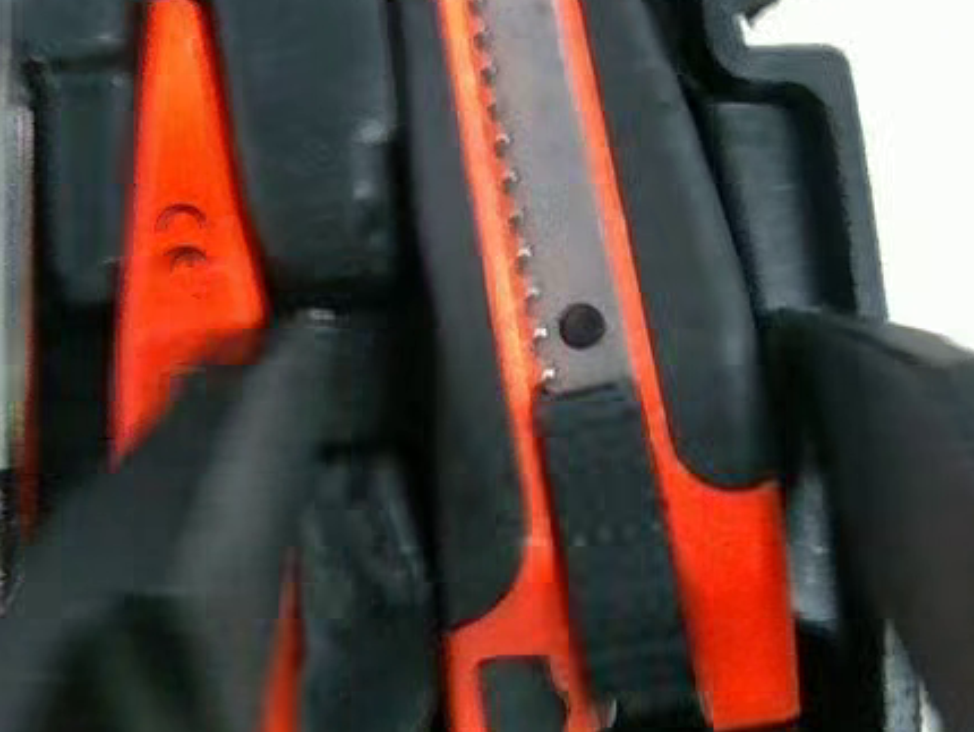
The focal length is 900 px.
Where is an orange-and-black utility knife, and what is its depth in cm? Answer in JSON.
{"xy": [619, 619], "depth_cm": 9.3}
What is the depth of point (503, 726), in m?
0.092
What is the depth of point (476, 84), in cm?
10.4
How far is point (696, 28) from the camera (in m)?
0.105
